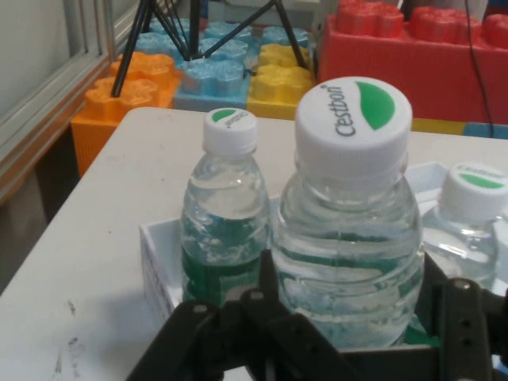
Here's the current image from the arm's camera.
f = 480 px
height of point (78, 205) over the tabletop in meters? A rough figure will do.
approximately 0.00 m

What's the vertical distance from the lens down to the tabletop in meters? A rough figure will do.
approximately 0.31 m

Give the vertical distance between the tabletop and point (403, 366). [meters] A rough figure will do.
approximately 0.22 m

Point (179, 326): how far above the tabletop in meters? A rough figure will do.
approximately 0.21 m

